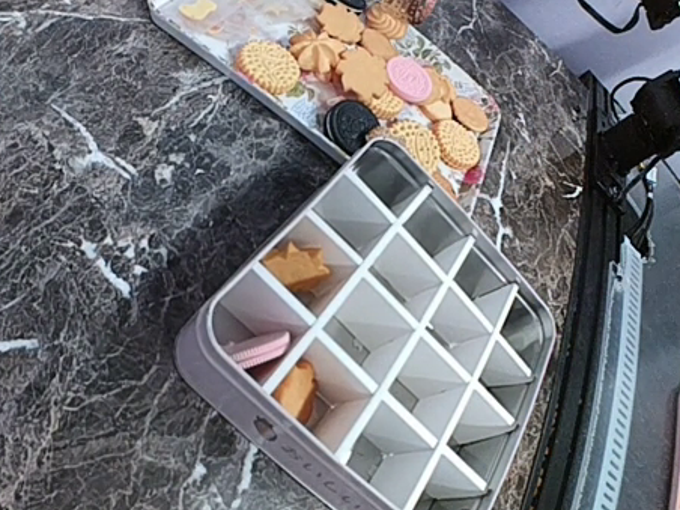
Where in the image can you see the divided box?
(375,358)

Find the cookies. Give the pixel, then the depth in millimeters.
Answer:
[363, 72], 378 millimeters

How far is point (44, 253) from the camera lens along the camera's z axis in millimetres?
234

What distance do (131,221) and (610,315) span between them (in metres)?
0.46

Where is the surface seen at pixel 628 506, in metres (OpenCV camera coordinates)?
(0.273, 0.229, 0.392)

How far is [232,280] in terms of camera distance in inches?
8.74

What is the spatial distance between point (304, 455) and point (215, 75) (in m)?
0.26

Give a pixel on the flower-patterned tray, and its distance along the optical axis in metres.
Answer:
(166, 14), 0.324 metres

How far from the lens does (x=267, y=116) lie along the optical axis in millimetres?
347

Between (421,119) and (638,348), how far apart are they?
33.9 centimetres

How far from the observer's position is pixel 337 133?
0.35 m

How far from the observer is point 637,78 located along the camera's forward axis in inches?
28.35

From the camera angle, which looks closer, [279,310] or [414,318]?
[279,310]

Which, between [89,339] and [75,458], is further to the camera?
[89,339]

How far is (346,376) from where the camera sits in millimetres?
247

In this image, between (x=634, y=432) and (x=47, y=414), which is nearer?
(x=47, y=414)

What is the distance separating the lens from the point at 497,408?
0.28m

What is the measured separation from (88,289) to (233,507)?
0.13m

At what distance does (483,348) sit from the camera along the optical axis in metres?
0.29

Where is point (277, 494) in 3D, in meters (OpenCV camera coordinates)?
(-0.031, 0.125, 0.248)
